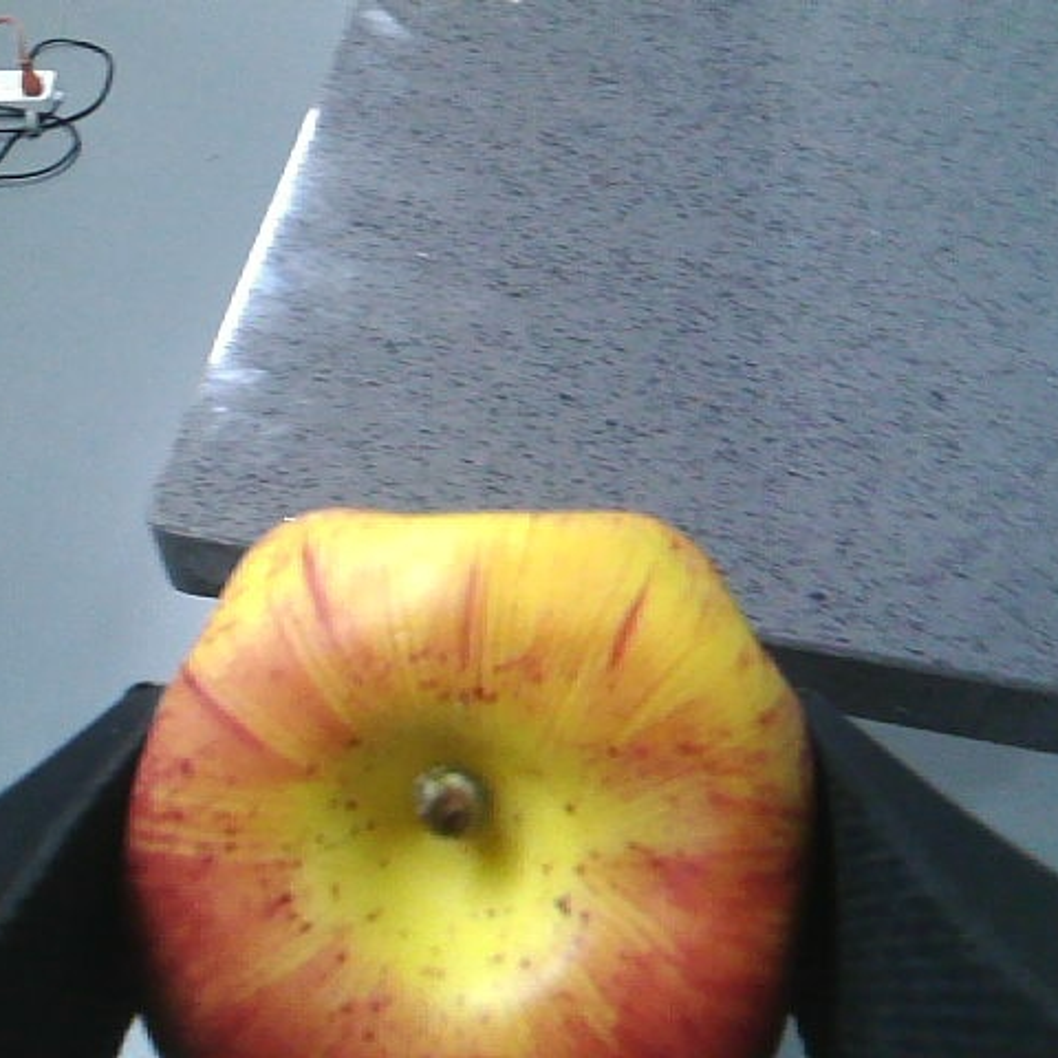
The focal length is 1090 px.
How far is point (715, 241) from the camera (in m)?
0.441
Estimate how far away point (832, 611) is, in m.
0.339
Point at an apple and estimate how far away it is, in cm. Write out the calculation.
Position in the image: (470, 799)
Edges: (135, 783), (810, 783)
Size in the image = 810 - 135 = 675 px
Real size: about 5.9 cm
Depth = focal length * real size / size in the image = 1090 * 5.9 / 675 = 9.5 cm
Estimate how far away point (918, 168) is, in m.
0.477
